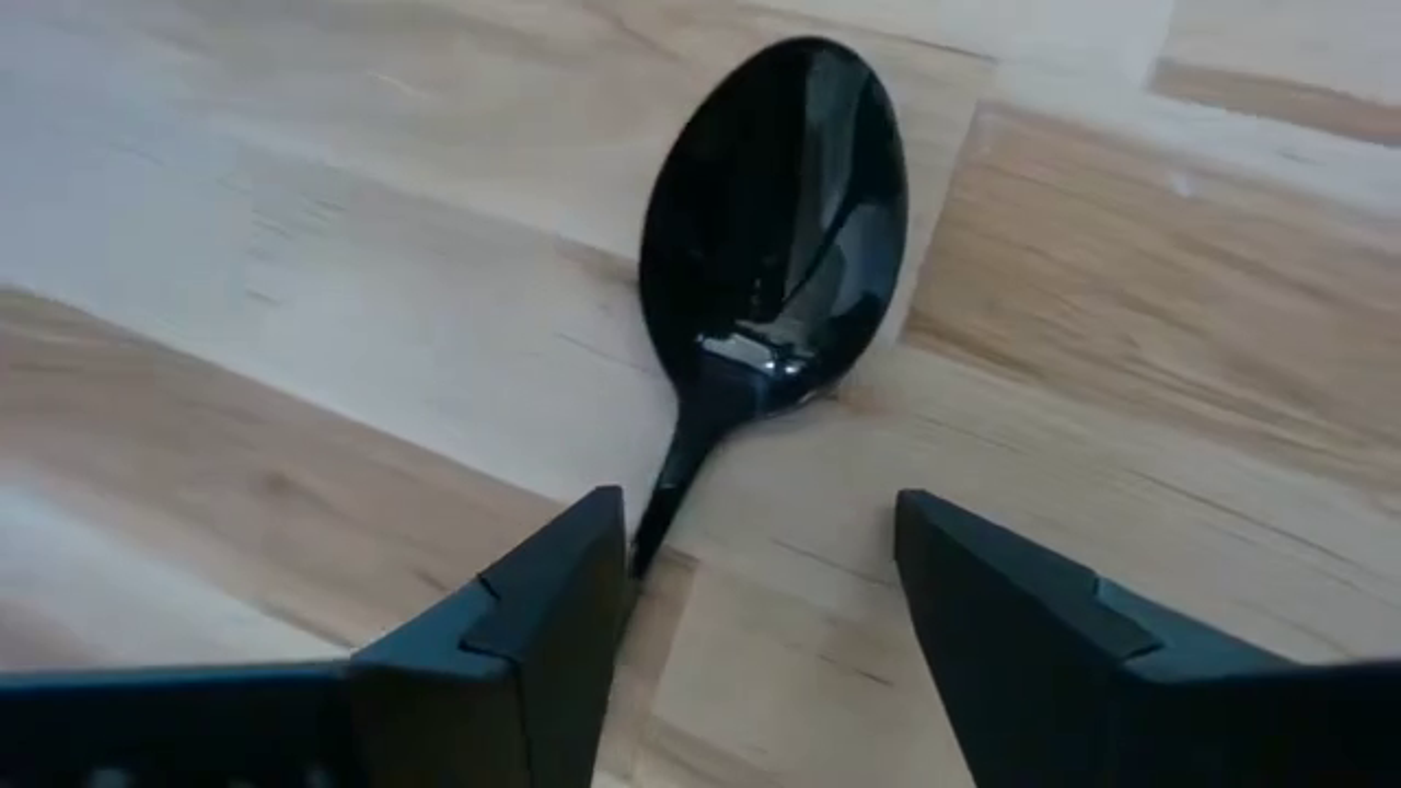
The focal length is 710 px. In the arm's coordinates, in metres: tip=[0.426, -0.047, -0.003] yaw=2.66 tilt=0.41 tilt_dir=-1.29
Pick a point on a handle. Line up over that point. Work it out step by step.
Handle: pixel (662, 493)
Going straight down, the gripper lands at: (788, 511)
Offset right in the image ≈ -0.021 m
Offset up in the image ≈ 0.003 m
Image right, in the arm's axes = (cos(yaw), sin(yaw)) = (cos(2.66), sin(2.66)) = (-0.886, 0.463)
Image up, in the arm's axes = (-sin(yaw), cos(yaw)) = (-0.463, -0.886)
Move = offset right × image right + offset up × image up = -0.021 × (-0.886, 0.463) + 0.003 × (-0.463, -0.886) = (0.017, -0.012) m
New position = tip + move = (0.426, -0.047) + (0.017, -0.012) = (0.443, -0.059) m
Length of the move = √(0.017² + (-0.012)²) = 0.021 m
Lined up before moving (within 0.02 m)? 0.021 ≥ 0.02, so no
